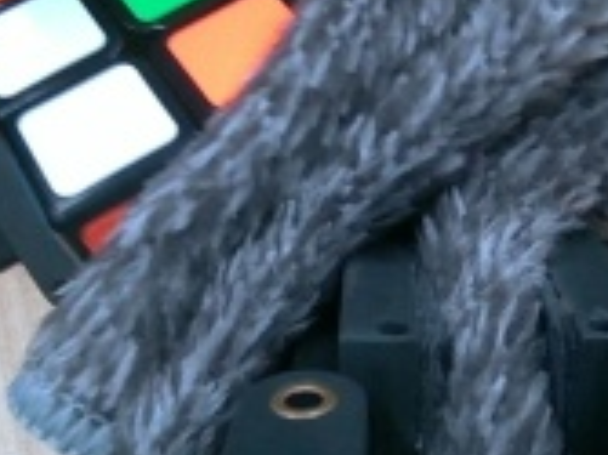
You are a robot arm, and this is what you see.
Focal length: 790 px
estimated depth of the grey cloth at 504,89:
82 mm.
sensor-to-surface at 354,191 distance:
83 mm.
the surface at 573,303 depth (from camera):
75 mm.
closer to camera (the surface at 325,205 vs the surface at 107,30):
The surface at 325,205.
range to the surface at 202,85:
104 mm.
